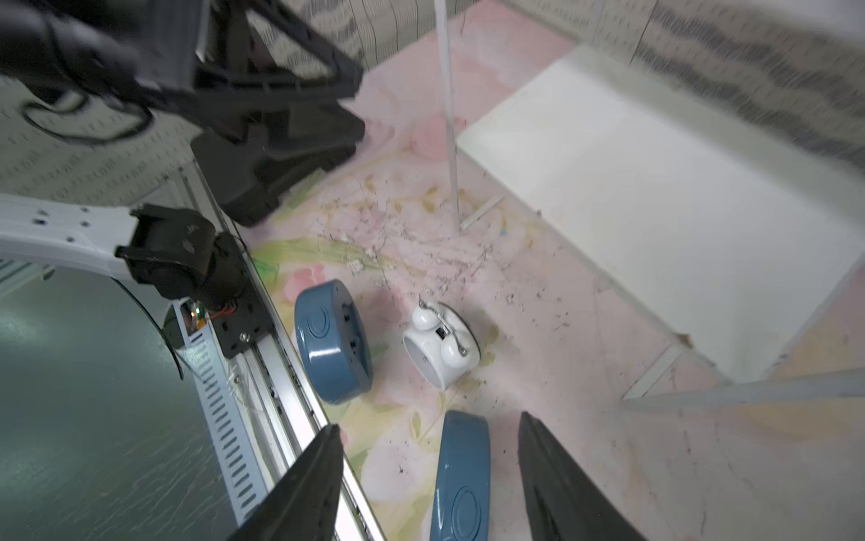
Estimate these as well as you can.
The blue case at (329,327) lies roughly 8.3 inches from the fingertips.
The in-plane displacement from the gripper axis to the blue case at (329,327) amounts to 3.7 inches left and 3.5 inches down.
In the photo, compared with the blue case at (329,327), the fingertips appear lower.
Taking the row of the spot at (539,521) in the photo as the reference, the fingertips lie above it.
